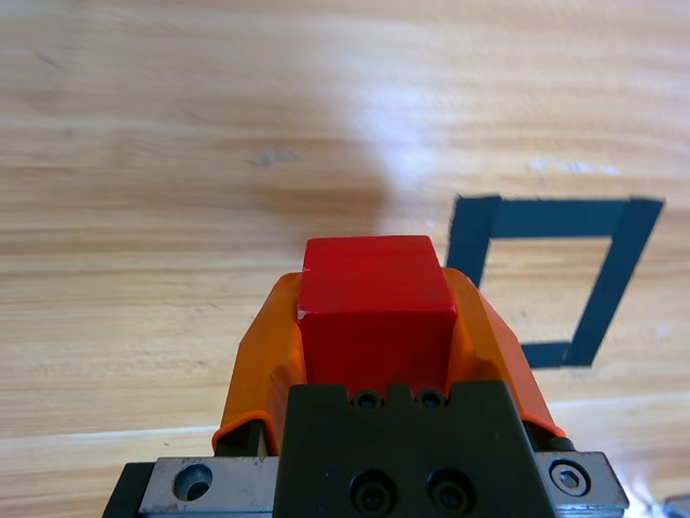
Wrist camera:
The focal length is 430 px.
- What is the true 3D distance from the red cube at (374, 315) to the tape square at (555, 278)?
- Best guess: 13.9 cm.
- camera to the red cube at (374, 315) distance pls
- Maybe 10.8 cm.
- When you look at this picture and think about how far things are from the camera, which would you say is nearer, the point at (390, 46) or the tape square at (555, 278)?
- The point at (390, 46) is closest.
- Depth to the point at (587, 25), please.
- 15.3 cm from the camera.
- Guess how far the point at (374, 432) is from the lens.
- Looks like 7.0 cm.
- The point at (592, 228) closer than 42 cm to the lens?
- yes
